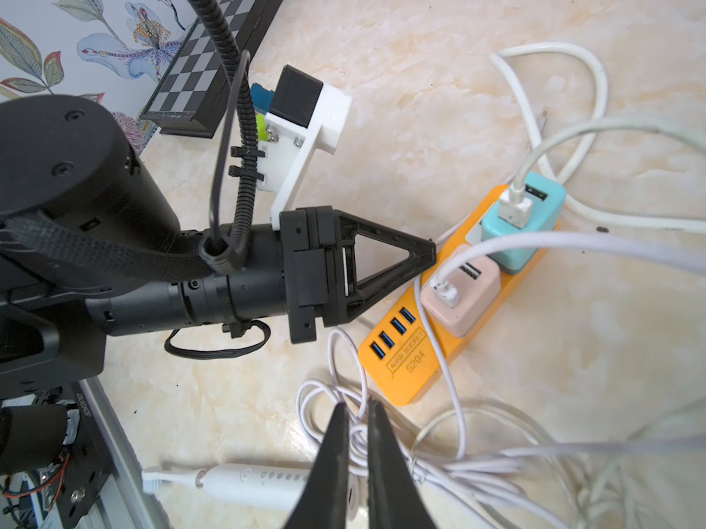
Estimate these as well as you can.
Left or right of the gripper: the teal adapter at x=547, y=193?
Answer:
right
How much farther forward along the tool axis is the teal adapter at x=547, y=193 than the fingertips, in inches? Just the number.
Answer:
3.5
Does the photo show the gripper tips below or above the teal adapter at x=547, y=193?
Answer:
below
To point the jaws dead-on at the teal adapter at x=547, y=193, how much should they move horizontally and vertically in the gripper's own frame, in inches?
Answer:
right by 3.9, up by 1.8
